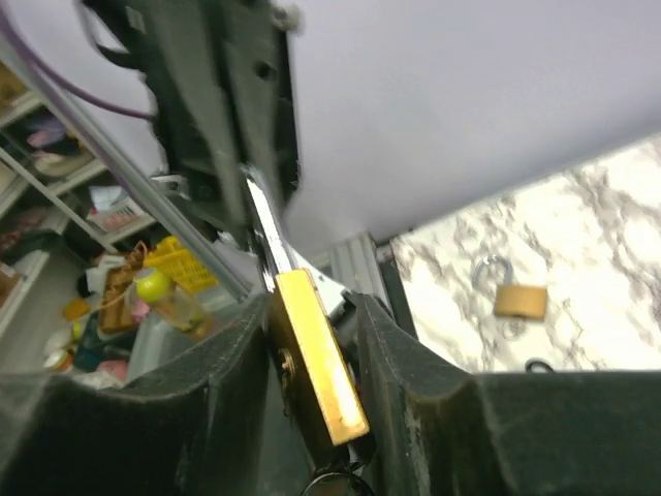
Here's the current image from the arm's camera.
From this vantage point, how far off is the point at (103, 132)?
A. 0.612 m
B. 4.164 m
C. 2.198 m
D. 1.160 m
A
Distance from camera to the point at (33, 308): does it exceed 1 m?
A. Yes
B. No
A
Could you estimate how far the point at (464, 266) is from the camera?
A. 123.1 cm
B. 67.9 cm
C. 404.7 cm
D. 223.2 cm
B
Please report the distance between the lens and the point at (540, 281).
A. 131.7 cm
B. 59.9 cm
B
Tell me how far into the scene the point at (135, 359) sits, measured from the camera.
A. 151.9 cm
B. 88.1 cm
B
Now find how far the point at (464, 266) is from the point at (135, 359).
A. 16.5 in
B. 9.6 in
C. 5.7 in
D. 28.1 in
D
